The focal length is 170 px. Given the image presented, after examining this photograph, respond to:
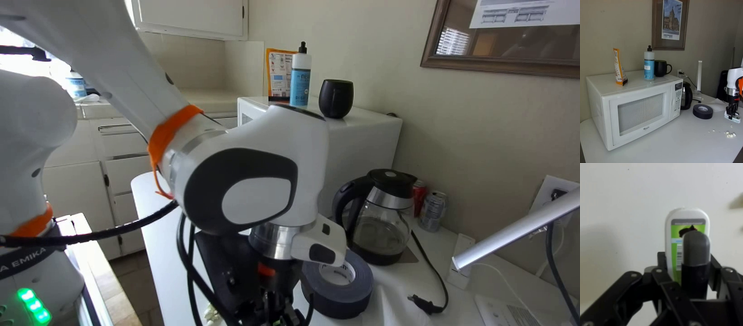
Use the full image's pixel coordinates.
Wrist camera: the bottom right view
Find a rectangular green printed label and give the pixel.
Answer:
(678, 254)

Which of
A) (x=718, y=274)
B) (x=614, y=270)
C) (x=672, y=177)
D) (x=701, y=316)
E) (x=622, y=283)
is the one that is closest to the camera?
(x=701, y=316)

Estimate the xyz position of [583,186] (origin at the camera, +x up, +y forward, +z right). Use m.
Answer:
(0.074, 0.207, -0.100)

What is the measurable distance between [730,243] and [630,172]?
0.158 metres

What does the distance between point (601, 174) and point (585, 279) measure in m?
0.146

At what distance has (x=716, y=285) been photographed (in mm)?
137

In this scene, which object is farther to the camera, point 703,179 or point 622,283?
point 703,179

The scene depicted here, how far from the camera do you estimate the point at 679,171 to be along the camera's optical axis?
20.4cm

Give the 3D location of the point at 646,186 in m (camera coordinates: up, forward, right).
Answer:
(0.073, 0.207, -0.019)

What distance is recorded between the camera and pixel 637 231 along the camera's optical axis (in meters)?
0.220

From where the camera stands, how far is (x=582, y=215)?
0.215 m

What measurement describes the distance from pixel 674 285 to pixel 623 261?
0.143 m

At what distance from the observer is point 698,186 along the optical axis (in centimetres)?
20.8

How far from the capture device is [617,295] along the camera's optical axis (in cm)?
9.6

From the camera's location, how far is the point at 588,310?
3.34 inches

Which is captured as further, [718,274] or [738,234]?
[738,234]

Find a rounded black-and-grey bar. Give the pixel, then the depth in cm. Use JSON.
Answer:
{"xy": [695, 251], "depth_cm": 12.3}

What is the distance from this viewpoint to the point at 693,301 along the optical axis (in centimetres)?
9.7

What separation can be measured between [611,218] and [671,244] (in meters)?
0.109
